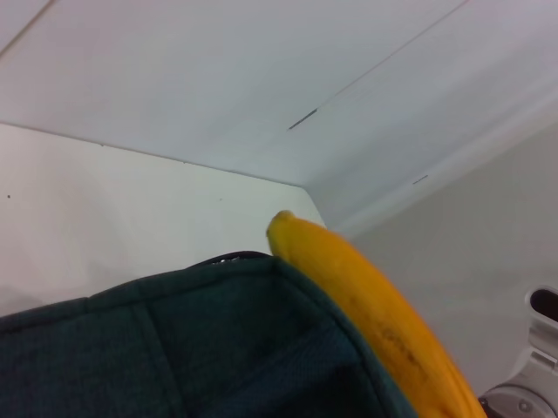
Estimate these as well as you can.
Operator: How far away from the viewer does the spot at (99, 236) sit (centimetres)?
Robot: 42.8 centimetres
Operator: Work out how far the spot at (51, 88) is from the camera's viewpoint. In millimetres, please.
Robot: 396 millimetres
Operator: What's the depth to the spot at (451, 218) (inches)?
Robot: 59.3 inches
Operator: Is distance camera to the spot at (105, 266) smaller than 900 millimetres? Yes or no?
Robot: Yes
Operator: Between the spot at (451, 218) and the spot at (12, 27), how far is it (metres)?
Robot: 1.355 metres
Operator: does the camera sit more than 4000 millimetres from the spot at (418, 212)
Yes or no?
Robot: No
